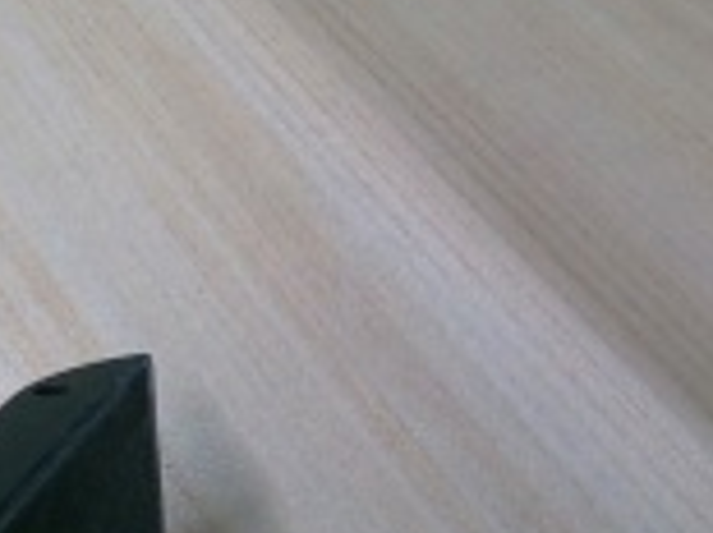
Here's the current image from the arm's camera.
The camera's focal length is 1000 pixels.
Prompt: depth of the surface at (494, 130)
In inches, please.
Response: about 5.1 inches

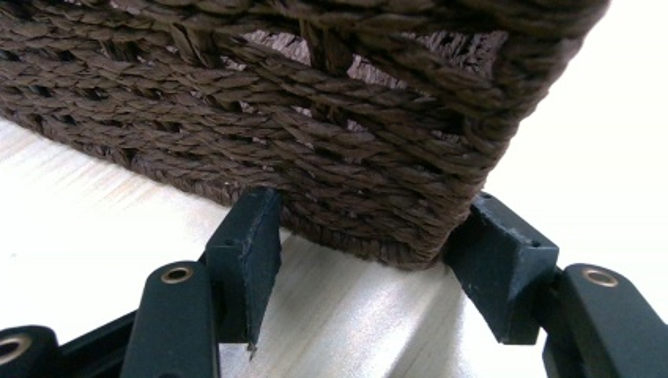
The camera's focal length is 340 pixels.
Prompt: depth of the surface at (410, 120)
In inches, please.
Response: about 2.3 inches

